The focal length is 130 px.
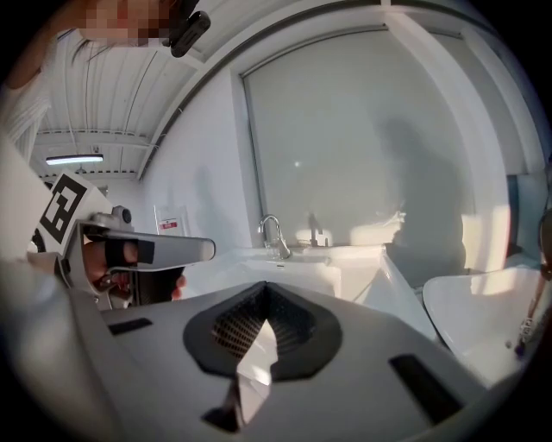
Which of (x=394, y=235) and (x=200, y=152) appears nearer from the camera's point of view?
(x=394, y=235)

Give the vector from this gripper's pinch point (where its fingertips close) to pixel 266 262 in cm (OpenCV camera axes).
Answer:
(-3.1, 17.2, 57.4)

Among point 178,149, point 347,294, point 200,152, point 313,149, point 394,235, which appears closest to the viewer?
point 347,294

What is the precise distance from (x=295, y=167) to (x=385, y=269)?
707 millimetres

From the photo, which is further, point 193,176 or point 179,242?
point 193,176

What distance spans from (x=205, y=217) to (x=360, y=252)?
3.728 feet

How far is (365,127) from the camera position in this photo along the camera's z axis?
0.557 metres

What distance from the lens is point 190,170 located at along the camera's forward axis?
3.688 ft

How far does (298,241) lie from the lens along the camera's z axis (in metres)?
0.825

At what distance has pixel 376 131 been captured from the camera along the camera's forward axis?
1.742 feet

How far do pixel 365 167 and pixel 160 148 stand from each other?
9.031ft

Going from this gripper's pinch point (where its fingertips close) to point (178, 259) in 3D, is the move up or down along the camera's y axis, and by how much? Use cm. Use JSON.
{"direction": "up", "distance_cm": 1.9}

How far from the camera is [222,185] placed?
2.948 feet

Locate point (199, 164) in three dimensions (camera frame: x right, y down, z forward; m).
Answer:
(-0.661, -0.501, 1.030)

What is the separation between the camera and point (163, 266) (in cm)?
8.7

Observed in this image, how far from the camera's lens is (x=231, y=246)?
36.63 inches

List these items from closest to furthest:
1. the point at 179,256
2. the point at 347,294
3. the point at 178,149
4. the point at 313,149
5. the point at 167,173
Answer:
the point at 179,256, the point at 347,294, the point at 313,149, the point at 178,149, the point at 167,173

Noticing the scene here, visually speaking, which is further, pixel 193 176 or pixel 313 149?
pixel 193 176

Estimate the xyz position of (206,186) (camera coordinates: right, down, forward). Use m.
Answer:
(-0.557, -0.286, 1.003)

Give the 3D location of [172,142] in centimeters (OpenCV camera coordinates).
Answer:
(-137.9, -105.5, 135.5)

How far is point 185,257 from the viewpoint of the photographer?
0.335 feet

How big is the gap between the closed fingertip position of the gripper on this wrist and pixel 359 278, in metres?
0.458

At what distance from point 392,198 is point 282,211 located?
65.6cm

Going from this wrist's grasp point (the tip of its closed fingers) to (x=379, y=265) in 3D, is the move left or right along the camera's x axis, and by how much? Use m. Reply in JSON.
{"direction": "right", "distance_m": 0.431}

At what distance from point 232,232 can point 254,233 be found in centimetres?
17.5

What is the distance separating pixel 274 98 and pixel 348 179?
0.815 m

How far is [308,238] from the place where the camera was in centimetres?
79.4
